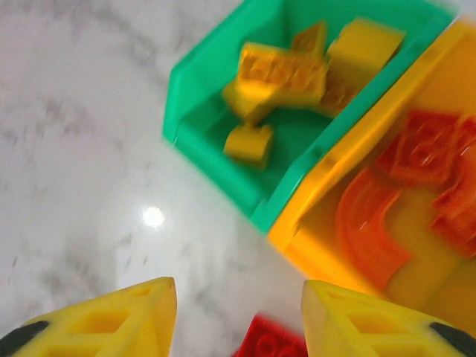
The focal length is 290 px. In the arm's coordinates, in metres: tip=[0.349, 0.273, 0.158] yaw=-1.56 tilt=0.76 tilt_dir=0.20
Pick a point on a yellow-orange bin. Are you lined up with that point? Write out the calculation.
Yellow-orange bin: pixel (435, 280)
Spot straight below the gripper: (273, 282)
Offset right in the picture ≈ 0.114 m
Offset up in the picture ≈ 0.002 m
Picture right, in the arm's axes = (cos(yaw), sin(yaw)) = (cos(-1.56), sin(-1.56)) = (0.011, -1.000)
Picture up, in the arm's axes = (-sin(yaw), cos(yaw)) = (1.000, 0.011)
Move = offset right · picture right + offset up · picture up = 0.114 · (0.011, -1.000) + 0.002 · (1.000, 0.011) = (0.003, -0.114) m
New position = tip + move = (0.349, 0.273) + (0.003, -0.114) = (0.352, 0.159) m
Length of the move = √(0.003² + (-0.114)²) = 0.114 m
Lined up (within 0.02 m)? 0.114 ≥ 0.02, so no
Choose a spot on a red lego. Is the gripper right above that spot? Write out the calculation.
Red lego: pixel (266, 338)
Spot straight below the gripper: (273, 282)
Offset right in the picture ≈ -0.004 m
Offset up in the picture ≈ -0.036 m
Picture right, in the arm's axes = (cos(yaw), sin(yaw)) = (cos(-1.56), sin(-1.56)) = (0.011, -1.000)
Picture up, in the arm's axes = (-sin(yaw), cos(yaw)) = (1.000, 0.011)
Move = offset right · picture right + offset up · picture up = -0.004 · (0.011, -1.000) + (-0.036) · (1.000, 0.011) = (-0.036, 0.004) m
New position = tip + move = (0.349, 0.273) + (-0.036, 0.004) = (0.313, 0.277) m
Length of the move = √((-0.036)² + 0.004²) = 0.036 m
Lined up (within 0.02 m)? 0.036 ≥ 0.02, so no
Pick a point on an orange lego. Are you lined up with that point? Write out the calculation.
Orange lego: pixel (275, 76)
Spot straight below the gripper: (273, 282)
Offset right in the picture ≈ 0.011 m
Offset up in the picture ≈ 0.144 m
Picture right, in the arm's axes = (cos(yaw), sin(yaw)) = (cos(-1.56), sin(-1.56)) = (0.011, -1.000)
Picture up, in the arm's axes = (-sin(yaw), cos(yaw)) = (1.000, 0.011)
Move = offset right · picture right + offset up · picture up = 0.011 · (0.011, -1.000) + 0.144 · (1.000, 0.011) = (0.144, -0.009) m
New position = tip + move = (0.349, 0.273) + (0.144, -0.009) = (0.493, 0.264) m
Length of the move = √(0.144² + (-0.009)²) = 0.144 m
Lined up (within 0.02 m)? 0.144 ≥ 0.02, so no
